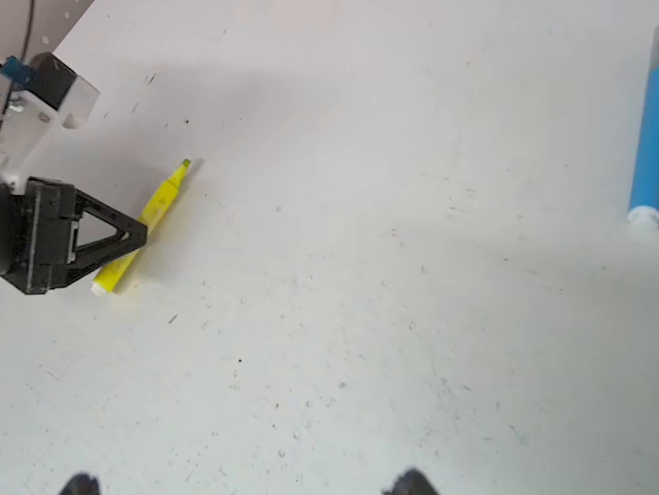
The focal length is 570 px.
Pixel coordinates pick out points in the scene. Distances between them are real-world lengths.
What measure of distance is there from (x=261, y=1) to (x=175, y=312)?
1.076 feet

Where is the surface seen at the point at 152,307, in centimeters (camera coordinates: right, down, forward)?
(-13.3, 4.0, 41.8)

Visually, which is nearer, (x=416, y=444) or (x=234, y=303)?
(x=416, y=444)

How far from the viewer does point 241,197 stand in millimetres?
439

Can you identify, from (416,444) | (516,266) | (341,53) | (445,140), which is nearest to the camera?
(416,444)

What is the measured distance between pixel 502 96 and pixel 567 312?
149mm

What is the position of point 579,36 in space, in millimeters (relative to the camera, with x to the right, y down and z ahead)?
(165, -135, 397)

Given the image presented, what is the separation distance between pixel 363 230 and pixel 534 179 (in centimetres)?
10.6

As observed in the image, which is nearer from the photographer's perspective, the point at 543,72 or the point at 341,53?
the point at 543,72

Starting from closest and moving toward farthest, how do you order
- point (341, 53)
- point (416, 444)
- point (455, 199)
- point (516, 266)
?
point (416, 444) < point (516, 266) < point (455, 199) < point (341, 53)

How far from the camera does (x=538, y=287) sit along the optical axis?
0.327m

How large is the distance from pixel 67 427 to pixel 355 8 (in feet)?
1.301

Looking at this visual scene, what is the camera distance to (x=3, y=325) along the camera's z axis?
0.466 meters

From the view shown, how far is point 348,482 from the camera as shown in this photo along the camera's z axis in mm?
314

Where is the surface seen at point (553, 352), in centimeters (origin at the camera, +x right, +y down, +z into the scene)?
(10.8, 4.6, 31.0)

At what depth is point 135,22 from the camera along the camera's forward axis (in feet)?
2.123

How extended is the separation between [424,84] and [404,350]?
7.58 inches

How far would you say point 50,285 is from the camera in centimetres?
35.4

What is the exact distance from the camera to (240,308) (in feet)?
1.274

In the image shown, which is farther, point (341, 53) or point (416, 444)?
point (341, 53)

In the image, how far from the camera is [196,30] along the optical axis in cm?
58.5

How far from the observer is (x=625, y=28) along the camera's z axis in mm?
387

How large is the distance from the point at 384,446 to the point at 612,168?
193 millimetres
